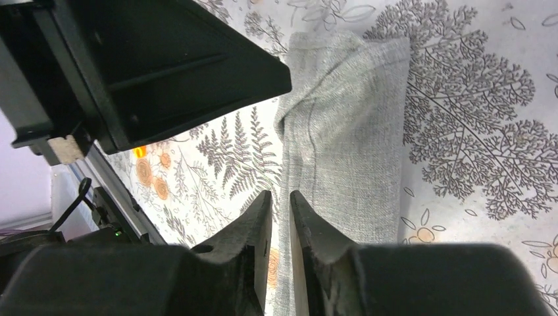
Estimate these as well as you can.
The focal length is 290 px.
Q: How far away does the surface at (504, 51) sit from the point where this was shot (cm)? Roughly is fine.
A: Around 13cm.
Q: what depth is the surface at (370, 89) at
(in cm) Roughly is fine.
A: Looks like 17cm.
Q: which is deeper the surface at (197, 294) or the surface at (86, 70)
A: Farther: the surface at (86, 70)
